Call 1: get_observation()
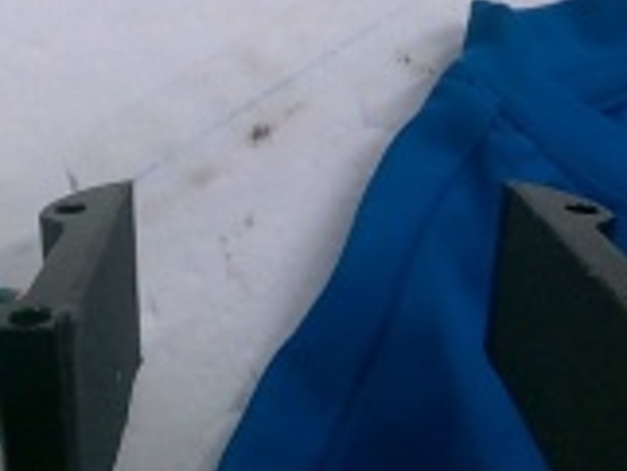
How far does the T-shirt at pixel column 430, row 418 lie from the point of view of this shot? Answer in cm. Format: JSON {"result_cm": 11.4}
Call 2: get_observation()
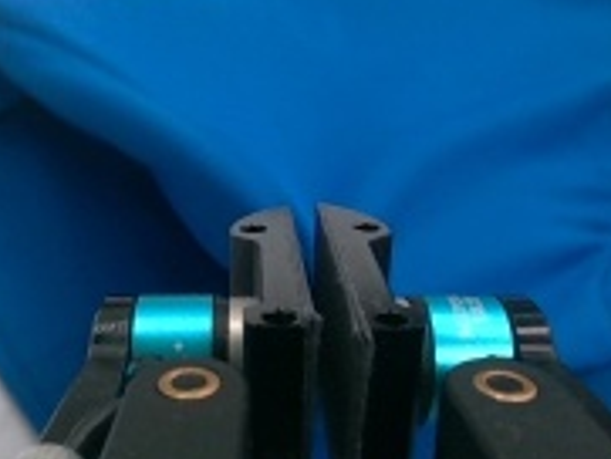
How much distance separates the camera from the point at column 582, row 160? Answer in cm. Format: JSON {"result_cm": 21.4}
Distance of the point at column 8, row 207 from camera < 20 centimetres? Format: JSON {"result": true}
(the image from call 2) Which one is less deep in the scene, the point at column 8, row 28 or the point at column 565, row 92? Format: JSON {"result": "point at column 8, row 28"}
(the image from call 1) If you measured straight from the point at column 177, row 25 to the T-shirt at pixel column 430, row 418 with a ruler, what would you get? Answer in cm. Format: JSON {"result_cm": 7.3}
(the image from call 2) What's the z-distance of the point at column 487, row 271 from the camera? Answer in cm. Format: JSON {"result_cm": 17.8}
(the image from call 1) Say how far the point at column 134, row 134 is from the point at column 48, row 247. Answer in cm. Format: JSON {"result_cm": 4.1}
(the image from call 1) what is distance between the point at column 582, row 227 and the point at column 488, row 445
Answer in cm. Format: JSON {"result_cm": 3.7}
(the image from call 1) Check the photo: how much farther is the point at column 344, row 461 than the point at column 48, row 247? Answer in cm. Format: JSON {"result_cm": 2.1}
